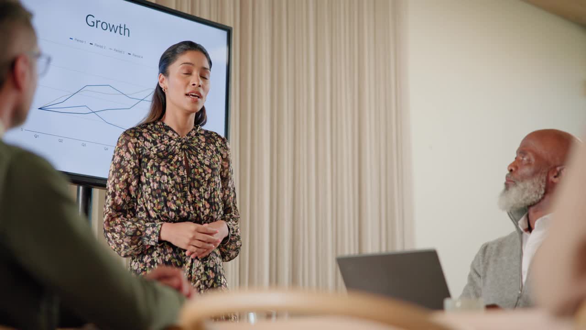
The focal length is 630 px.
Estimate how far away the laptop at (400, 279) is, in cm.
213.7
